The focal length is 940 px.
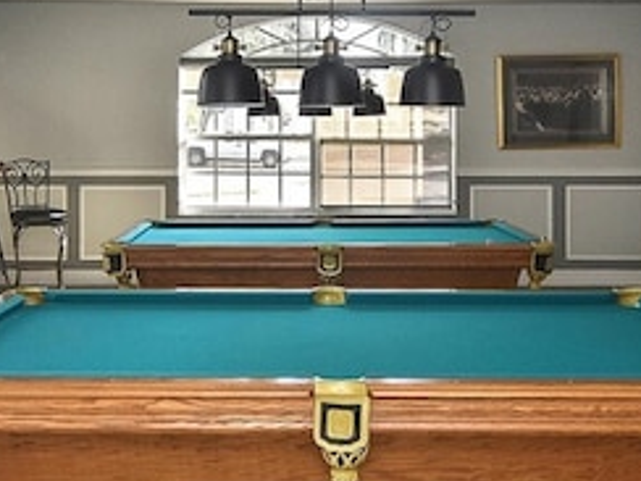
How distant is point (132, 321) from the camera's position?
2998 millimetres

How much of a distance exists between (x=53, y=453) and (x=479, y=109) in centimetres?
602

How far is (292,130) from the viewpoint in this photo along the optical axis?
8.02 metres

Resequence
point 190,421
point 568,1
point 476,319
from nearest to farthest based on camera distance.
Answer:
1. point 190,421
2. point 476,319
3. point 568,1

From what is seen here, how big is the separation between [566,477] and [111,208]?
598cm

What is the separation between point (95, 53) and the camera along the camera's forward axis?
7.73m

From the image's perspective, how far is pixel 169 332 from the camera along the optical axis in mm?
2856

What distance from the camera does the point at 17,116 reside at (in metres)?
7.76

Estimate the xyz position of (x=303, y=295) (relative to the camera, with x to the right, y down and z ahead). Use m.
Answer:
(-0.06, 0.18, 3.23)

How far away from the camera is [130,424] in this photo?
2.25 metres

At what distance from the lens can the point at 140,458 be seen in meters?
2.45

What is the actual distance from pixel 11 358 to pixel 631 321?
1.86 m

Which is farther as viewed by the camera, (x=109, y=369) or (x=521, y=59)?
(x=521, y=59)

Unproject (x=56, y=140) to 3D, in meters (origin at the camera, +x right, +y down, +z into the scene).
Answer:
(-2.21, -0.84, 7.81)

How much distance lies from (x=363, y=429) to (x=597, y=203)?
6104 millimetres

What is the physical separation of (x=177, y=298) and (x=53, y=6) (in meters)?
5.27

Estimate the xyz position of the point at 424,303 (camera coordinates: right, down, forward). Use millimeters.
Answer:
(343, 201, 3191)

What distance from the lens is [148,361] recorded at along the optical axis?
2.56 meters

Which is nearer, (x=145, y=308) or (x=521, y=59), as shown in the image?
(x=145, y=308)

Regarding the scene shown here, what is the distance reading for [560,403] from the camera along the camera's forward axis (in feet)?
7.37

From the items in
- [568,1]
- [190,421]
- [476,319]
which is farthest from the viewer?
[568,1]

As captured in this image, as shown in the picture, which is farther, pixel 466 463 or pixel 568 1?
pixel 568 1

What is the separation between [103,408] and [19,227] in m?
5.21
